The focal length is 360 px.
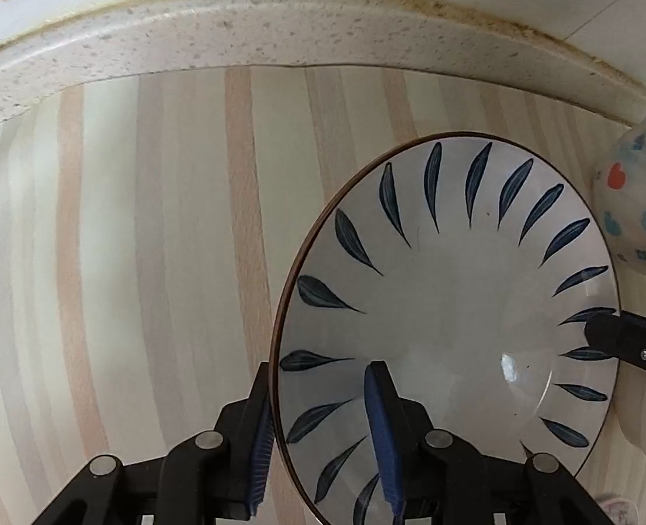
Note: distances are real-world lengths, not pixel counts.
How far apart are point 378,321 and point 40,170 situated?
6.95 inches

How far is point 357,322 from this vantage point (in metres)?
0.130

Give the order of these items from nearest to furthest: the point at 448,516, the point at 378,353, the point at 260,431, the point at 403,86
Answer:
the point at 448,516 < the point at 260,431 < the point at 378,353 < the point at 403,86

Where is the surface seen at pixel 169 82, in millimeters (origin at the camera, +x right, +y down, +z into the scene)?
(-77, -91, 151)

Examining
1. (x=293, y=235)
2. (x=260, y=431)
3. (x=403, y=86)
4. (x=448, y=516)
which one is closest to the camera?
(x=448, y=516)

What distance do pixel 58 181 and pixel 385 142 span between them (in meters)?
0.165

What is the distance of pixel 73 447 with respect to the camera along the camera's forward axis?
0.122m

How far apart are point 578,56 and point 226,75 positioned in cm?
26.1

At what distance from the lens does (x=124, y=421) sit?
13.1cm

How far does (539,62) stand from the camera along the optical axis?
198mm

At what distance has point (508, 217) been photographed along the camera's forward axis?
0.145 metres

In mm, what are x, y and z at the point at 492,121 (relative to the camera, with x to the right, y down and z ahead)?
(105, -88, 192)

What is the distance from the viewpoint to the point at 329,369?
0.396 feet

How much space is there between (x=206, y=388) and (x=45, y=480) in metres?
0.110

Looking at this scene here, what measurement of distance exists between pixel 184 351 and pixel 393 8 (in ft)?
0.676

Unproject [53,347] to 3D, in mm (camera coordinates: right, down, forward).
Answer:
(-124, 38, 127)

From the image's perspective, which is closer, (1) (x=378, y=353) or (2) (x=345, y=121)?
(1) (x=378, y=353)

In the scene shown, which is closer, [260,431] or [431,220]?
[260,431]

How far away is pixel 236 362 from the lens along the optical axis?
145 mm

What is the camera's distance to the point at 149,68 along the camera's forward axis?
0.148m

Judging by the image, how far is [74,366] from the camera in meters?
0.129

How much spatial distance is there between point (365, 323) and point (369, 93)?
12.1 cm
